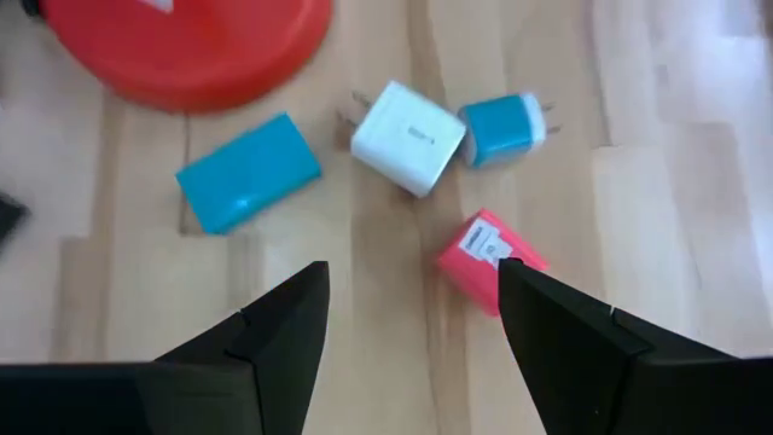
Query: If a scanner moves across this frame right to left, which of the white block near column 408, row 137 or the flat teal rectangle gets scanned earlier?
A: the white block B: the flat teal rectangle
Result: A
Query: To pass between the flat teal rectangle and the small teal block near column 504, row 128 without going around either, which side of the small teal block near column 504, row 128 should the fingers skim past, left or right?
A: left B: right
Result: A
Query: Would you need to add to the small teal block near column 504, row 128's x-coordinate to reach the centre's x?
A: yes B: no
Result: B
